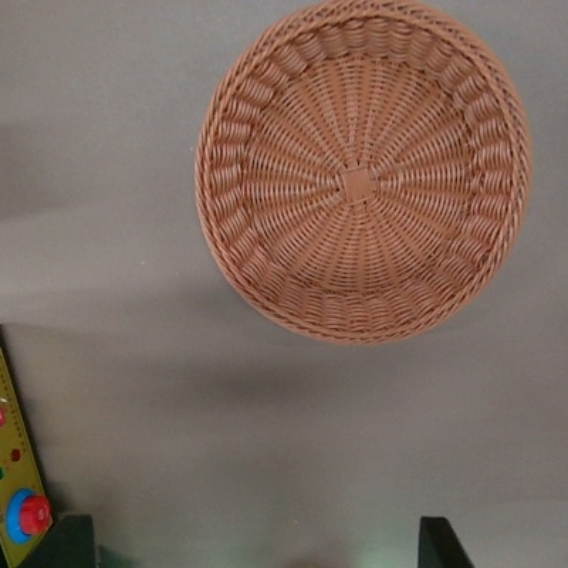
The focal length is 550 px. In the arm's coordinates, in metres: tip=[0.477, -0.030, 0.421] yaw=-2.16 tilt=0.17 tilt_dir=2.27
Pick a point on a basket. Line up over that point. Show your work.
Basket: pixel (362, 173)
Where the gripper would land: (306, 267)
Gap right in the picture ≈ 0.055 m
Gap up in the picture ≈ 0.089 m
Picture right, in the arm's axes = (cos(yaw), sin(yaw)) = (cos(-2.16), sin(-2.16)) = (-0.556, -0.831)
Picture up, in the arm's axes = (-sin(yaw), cos(yaw)) = (0.831, -0.556)
Move = gap right × picture right + gap up × picture up = 0.055 × (-0.556, -0.831) + 0.089 × (0.831, -0.556) = (0.043, -0.095) m
Goal = tip + move = (0.477, -0.030) + (0.043, -0.095) = (0.520, -0.125) m
Distance to move = √(0.043² + (-0.095)²) = 0.104 m
Lined up already (within 0.02 m)? 0.104 ≥ 0.02, so no
